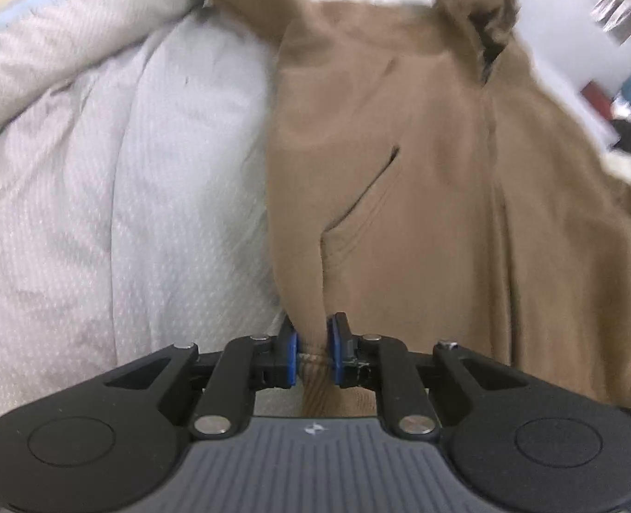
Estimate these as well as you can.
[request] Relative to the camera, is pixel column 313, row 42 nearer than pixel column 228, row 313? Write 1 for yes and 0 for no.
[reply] 0
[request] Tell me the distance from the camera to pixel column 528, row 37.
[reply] 175.6 cm.
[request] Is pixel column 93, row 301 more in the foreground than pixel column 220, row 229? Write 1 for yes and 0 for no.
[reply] 1
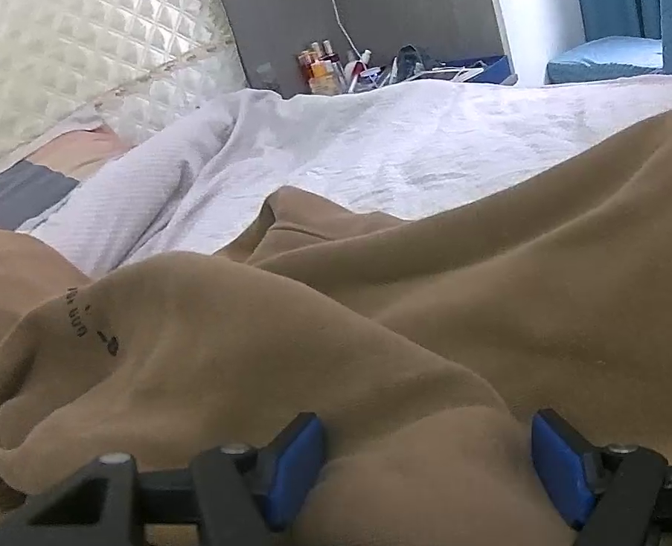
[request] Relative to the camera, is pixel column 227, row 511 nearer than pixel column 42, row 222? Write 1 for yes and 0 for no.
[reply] 1
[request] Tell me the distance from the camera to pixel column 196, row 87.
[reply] 118.4 cm.
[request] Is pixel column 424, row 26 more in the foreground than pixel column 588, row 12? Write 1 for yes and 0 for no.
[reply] 1
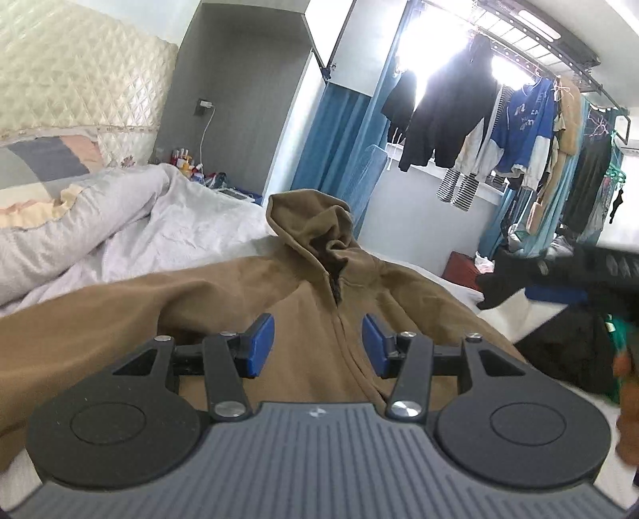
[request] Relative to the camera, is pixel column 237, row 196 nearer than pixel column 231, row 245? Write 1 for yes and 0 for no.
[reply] 0
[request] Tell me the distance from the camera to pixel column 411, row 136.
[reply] 150.7 cm.
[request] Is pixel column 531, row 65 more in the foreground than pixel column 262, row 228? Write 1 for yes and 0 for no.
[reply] 0
